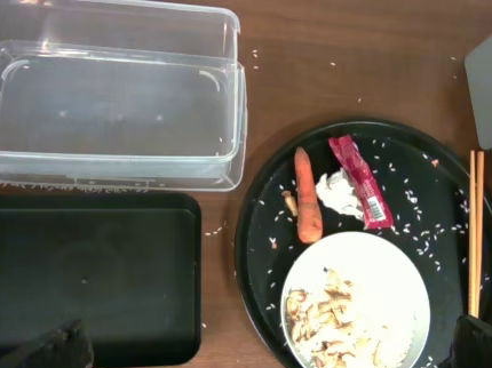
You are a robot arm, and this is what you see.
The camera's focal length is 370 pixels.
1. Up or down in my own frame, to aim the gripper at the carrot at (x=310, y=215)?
Down.
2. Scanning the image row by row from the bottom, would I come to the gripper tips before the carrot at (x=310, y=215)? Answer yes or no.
Yes.
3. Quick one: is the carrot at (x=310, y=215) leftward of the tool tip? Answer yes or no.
No.
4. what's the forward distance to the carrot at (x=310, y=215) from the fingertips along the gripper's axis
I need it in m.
0.334 metres.
